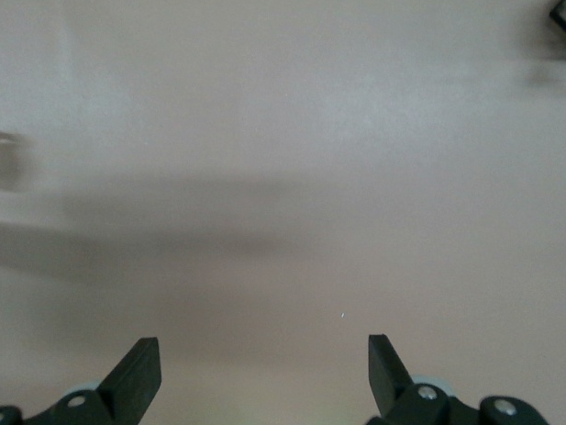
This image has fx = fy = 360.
- camera proximity the spot at pixel 200,124 vs the spot at pixel 504,415: the spot at pixel 504,415
- range to the spot at pixel 460,350: 0.61 metres
- the spot at pixel 106,238 z-depth: 0.63 metres
- greater camera distance (the spot at pixel 451,162, the spot at pixel 184,393): the spot at pixel 184,393
